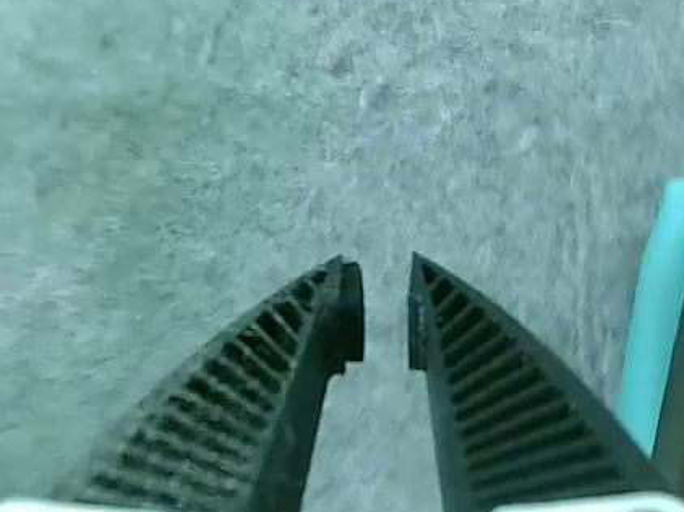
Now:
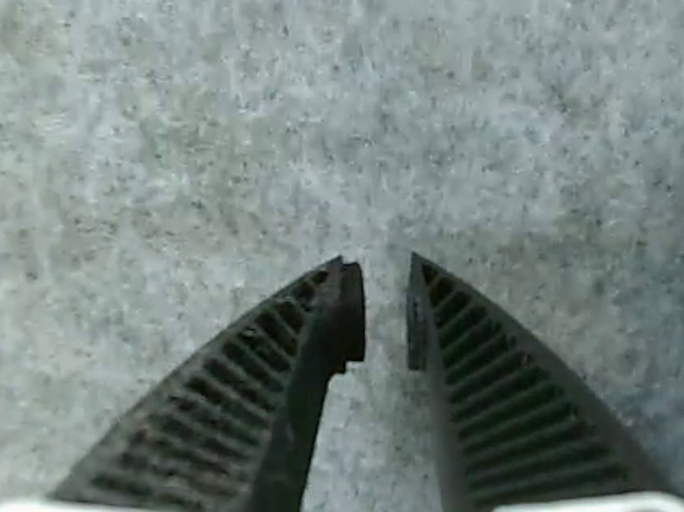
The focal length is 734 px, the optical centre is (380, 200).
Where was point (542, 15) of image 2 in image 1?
[482, 262]
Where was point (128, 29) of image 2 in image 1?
[272, 273]
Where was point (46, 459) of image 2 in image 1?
hidden
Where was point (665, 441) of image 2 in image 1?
hidden
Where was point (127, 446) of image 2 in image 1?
on the gripper
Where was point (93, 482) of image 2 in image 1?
on the gripper
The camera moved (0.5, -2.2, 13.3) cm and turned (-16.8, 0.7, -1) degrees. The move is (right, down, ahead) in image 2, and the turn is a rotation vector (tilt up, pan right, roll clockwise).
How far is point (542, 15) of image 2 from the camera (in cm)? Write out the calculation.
Match in image 1: (482, 262)
Lens distortion: small
With the camera's turn undone = (482, 262) rotated by (16.8, -0.7, 1) degrees = (475, 46)
Parallax in x = 475 - 542 = -67 px
Pixels from centre = 475 - 380 = 95 px
Depth = (focal length * move right - pixels from centre * move ahead) / parallax = (734 * 0.5 - 95 * 13.3) / (-67) = (367 - 1263.5) / (-67) = -896.5 / (-67) = 13.4 cm
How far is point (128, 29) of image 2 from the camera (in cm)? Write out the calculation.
Match in image 1: (272, 273)
Lens distortion: small
With the camera's turn undone = (272, 273) rotated by (16.8, -0.7, 1) degrees = (262, 54)
Parallax in x = 262 - 128 = 134 px
Pixels from centre = 262 - 380 = -118 px
Depth = (focal length * move right - pixels from centre * move ahead) / parallax = (734 * 0.5 - (-118) * 13.3) / 134 = (367 - (-1569.4)) / 134 = 1936.4 / 134 = 14.5 cm
